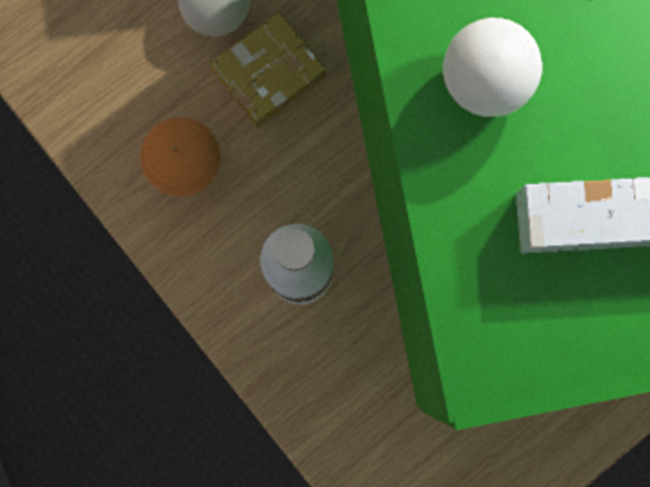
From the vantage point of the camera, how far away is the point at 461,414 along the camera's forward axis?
0.766m

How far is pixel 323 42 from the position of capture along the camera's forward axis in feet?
3.537

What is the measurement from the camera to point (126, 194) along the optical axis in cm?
106.3

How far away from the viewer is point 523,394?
767 mm

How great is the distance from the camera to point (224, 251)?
1057 mm

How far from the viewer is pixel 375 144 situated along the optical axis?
3.111 feet

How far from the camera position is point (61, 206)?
189.7cm

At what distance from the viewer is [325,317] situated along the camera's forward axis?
105.1 centimetres

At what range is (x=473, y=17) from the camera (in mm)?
795
